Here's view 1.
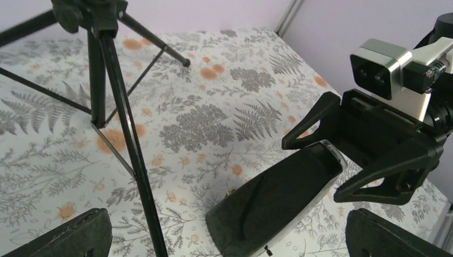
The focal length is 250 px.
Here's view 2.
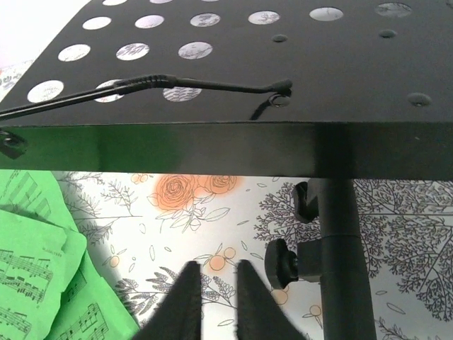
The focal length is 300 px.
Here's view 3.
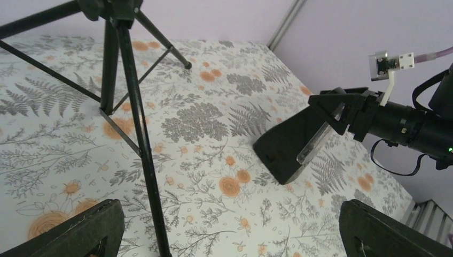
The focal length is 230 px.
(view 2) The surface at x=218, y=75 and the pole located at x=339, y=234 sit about 10.7 cm from each other.
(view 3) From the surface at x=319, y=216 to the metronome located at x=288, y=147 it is 15.3 cm.
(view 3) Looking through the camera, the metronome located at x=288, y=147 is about 45.0 cm away.
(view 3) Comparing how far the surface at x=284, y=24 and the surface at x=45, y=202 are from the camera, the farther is the surface at x=284, y=24.
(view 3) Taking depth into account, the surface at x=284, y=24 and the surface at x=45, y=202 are 86.7 cm apart.
